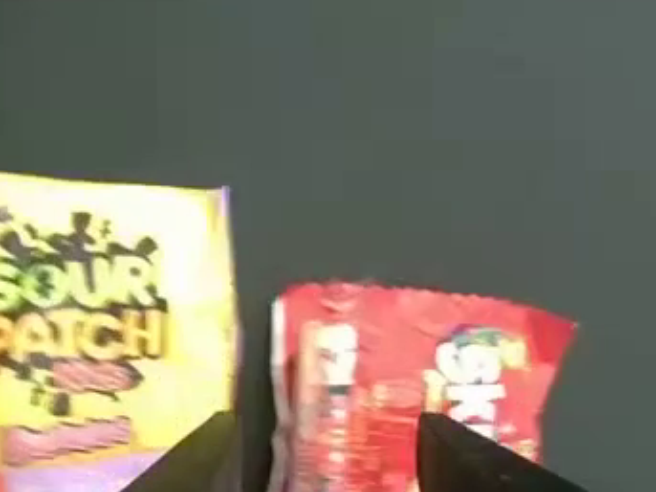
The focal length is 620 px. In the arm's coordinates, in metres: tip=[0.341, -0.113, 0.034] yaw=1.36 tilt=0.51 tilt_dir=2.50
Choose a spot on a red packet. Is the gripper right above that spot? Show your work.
Red packet: at (389, 353)
Going straight down, the gripper lands at: (295, 431)
Error right in the image ≈ 0.022 m
Error up in the image ≈ 0.018 m
Image right, in the arm's axes = (cos(yaw), sin(yaw)) = (cos(1.36), sin(1.36)) = (0.209, 0.978)
Image up, in the arm's axes = (-sin(yaw), cos(yaw)) = (-0.978, 0.209)
Move = error right × image right + error up × image up = 0.022 × (0.209, 0.978) + 0.018 × (-0.978, 0.209) = (-0.013, 0.025) m
Target = tip + move = (0.341, -0.113) + (-0.013, 0.025) = (0.328, -0.088) m
Distance to move = √((-0.013)² + 0.025²) = 0.028 m
Lined up (within 0.02 m)? 0.028 ≥ 0.02, so no
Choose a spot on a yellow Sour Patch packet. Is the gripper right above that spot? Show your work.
Yellow Sour Patch packet: at (41, 362)
Going straight down, the gripper lands at: (295, 431)
Error right in the image ≈ -0.053 m
Error up in the image ≈ 0.014 m
Image right, in the arm's axes = (cos(yaw), sin(yaw)) = (cos(1.36), sin(1.36)) = (0.209, 0.978)
Image up, in the arm's axes = (-sin(yaw), cos(yaw)) = (-0.978, 0.209)
Move = error right × image right + error up × image up = -0.053 × (0.209, 0.978) + 0.014 × (-0.978, 0.209) = (-0.025, -0.049) m
Target = tip + move = (0.341, -0.113) + (-0.025, -0.049) = (0.316, -0.162) m
Distance to move = √((-0.025)² + (-0.049)²) = 0.055 m
Lined up (within 0.02 m)? 0.055 ≥ 0.02, so no
